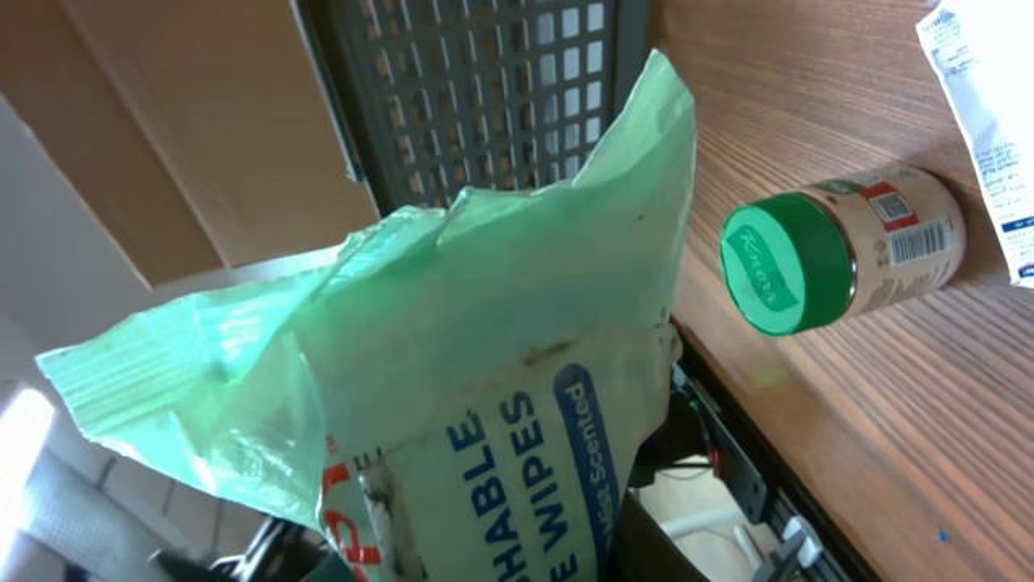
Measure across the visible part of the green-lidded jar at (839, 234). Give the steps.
Actual span ≈ 6.0 cm
Opposite edges: (824, 182), (862, 311)
Apparent span = √((862 - 824)² + (311 - 182)²) = 134 px
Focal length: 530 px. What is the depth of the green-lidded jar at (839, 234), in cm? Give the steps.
Depth = focal length × actual span / apparent span = 530 × 6.0 / 134 = 23.7 cm
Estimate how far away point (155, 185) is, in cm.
85.6
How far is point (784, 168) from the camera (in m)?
0.334
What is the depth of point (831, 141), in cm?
29.0
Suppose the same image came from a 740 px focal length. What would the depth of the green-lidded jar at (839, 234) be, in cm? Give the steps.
Depth = focal length × actual span / apparent span = 740 × 6.0 / 134 = 33.1 cm
